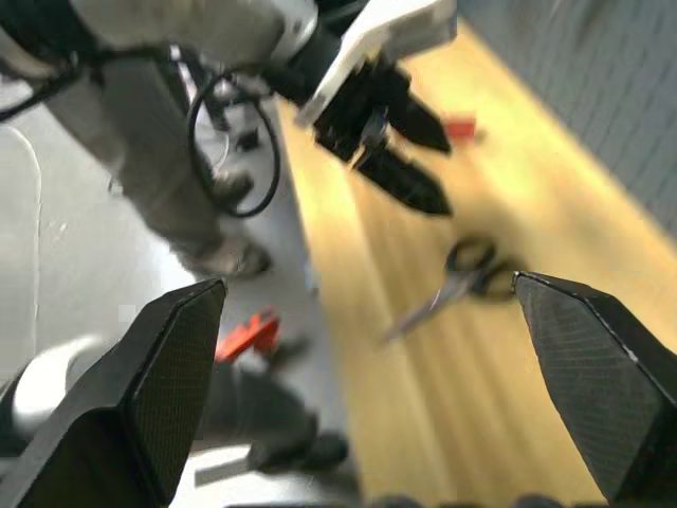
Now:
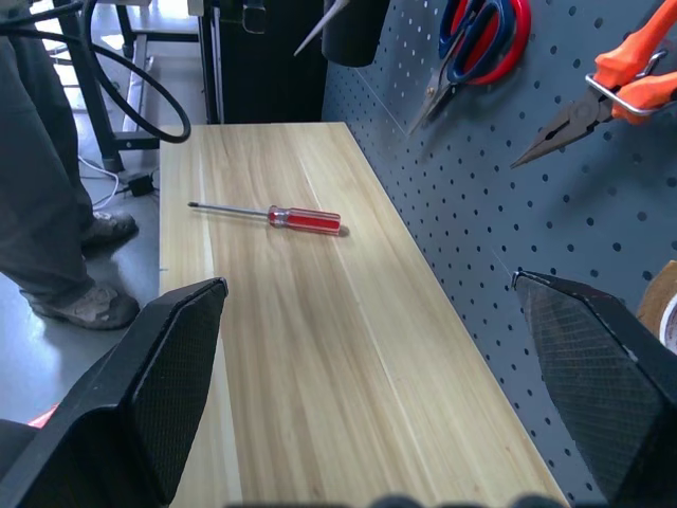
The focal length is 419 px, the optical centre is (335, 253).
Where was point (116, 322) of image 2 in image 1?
[250, 270]
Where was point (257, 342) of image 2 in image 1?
[407, 263]
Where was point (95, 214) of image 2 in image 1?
[215, 176]
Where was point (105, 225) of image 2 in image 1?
[226, 183]
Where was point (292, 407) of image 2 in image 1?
[455, 324]
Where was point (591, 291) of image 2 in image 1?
on the gripper
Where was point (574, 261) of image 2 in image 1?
out of view
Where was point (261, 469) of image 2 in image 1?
[434, 384]
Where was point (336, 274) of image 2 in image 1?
[479, 185]
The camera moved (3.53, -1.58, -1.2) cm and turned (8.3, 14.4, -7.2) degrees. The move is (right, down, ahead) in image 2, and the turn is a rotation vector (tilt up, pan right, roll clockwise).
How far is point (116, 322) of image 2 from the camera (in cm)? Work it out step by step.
In image 1: (250, 270)
Lens distortion: small
Without the rotation = (250, 270) rotated by (-8.3, -14.4, 7.2) degrees = (124, 317)
Disparity in x = 124 − 116 = 8 px, too small to triangulate
Estimated depth ≈ 99.4 cm
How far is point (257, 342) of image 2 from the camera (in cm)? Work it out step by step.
In image 1: (407, 263)
Lens distortion: small
Without the rotation = (407, 263) rotated by (-8.3, -14.4, 7.2) degrees = (296, 326)
Disparity in x = 296 − 257 = 39 px
Pixels from centre = 296 − 335 = -39 px
Depth = (focal length × move right − pixels from centre × move ahead) / disparity = (419 × 3.53 − (-39) × (-1.2)) / 39 = (1479.07 − 46.8) / 39 = 1432.27 / 39 = 36.7 cm
